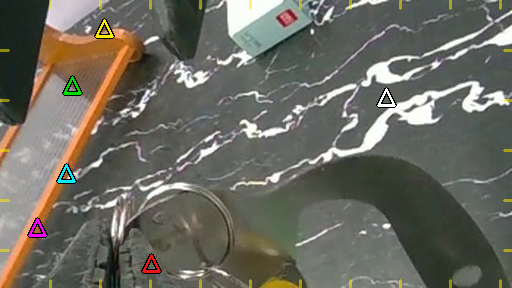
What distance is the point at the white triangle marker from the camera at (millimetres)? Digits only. 403
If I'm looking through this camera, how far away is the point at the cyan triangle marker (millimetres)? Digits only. 565
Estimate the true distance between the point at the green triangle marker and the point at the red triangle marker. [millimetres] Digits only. 608
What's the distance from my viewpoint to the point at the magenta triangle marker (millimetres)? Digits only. 544
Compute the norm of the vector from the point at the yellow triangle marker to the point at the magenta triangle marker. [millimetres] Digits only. 296
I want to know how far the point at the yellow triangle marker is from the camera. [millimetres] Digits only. 747
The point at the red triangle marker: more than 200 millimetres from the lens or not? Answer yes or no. No.
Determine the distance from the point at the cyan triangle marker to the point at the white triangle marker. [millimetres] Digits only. 302
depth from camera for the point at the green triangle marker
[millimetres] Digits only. 684
